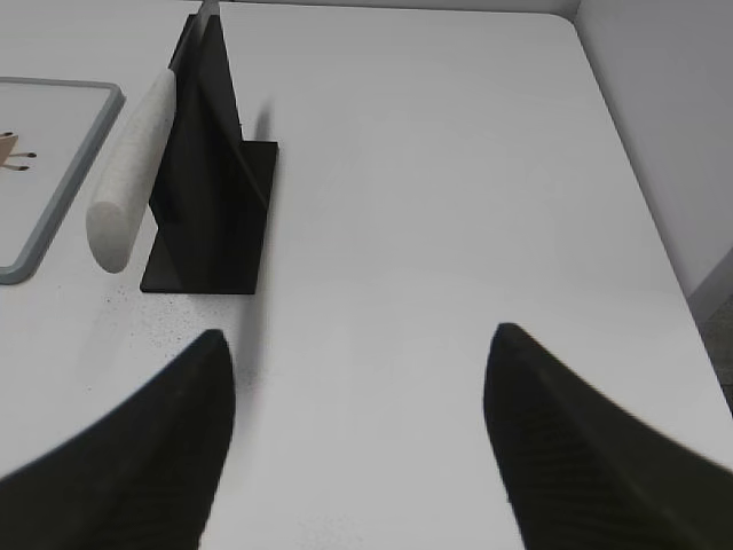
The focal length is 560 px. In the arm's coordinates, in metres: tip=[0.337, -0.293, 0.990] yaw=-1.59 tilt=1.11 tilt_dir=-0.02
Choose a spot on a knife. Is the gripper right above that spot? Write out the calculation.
Knife: pixel (129, 195)
Spot straight below the gripper: below the image
Offset right in the image ≈ -0.101 m
Offset up in the image ≈ 0.125 m
Image right, in the arm's axes = (cos(yaw), sin(yaw)) = (cos(-1.59), sin(-1.59)) = (-0.019, -1.000)
Image up, in the arm's axes = (-sin(yaw), cos(yaw)) = (1.000, -0.019)
Move = offset right * image right + offset up * image up = -0.101 * (-0.019, -1.000) + 0.125 * (1.000, -0.019) = (0.127, 0.099) m
New position = tip + move = (0.337, -0.293) + (0.127, 0.099) = (0.464, -0.194) m
Distance to move = sqrt(0.127^2 + 0.099^2) = 0.161 m
Lined up (within 0.02 m)? 0.161 >= 0.02, so no
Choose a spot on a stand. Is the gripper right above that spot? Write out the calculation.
Stand: pixel (212, 185)
Spot straight below the gripper: below the image
Offset right in the image ≈ -0.097 m
Offset up in the image ≈ 0.223 m
Image right, in the arm's axes = (cos(yaw), sin(yaw)) = (cos(-1.59), sin(-1.59)) = (-0.019, -1.000)
Image up, in the arm's axes = (-sin(yaw), cos(yaw)) = (1.000, -0.019)
Move = offset right * image right + offset up * image up = -0.097 * (-0.019, -1.000) + 0.223 * (1.000, -0.019) = (0.225, 0.093) m
New position = tip + move = (0.337, -0.293) + (0.225, 0.093) = (0.562, -0.200) m
Distance to move = sqrt(0.225^2 + 0.093^2) = 0.243 m
Lined up (within 0.02 m)? 0.243 >= 0.02, so no
